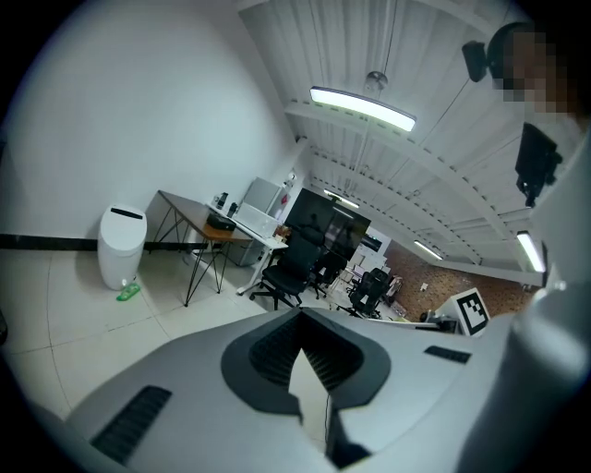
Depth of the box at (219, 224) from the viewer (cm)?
106.5 cm or so.

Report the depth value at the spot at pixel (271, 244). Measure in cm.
157.8 cm, roughly.

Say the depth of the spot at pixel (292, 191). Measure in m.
Maybe 3.424 m.

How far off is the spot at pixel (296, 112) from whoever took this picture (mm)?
Roughly 1811 mm from the viewpoint.

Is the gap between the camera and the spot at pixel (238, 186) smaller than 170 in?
yes

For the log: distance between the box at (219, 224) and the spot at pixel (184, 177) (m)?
Looks like 0.844 m.

